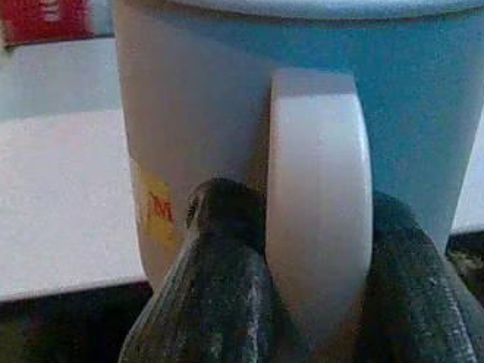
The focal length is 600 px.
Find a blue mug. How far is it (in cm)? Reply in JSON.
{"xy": [313, 85], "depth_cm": 8.2}
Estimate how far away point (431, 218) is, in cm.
11.9
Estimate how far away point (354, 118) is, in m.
0.08
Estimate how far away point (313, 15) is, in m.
0.08
